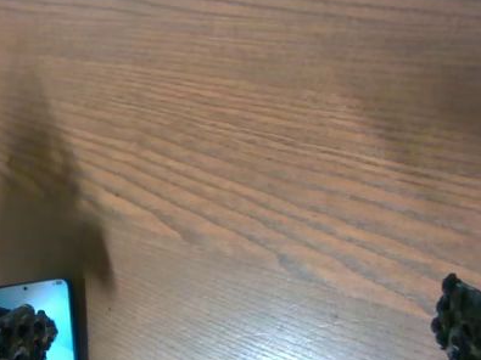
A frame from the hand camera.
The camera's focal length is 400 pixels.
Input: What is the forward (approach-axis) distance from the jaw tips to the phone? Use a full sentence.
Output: Projected onto the approach axis, the distance from the fingertips to the phone comes to 197 mm.
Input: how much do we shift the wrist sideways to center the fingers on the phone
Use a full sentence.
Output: To be in line with the phone, the fingertips should slide 156 mm left.
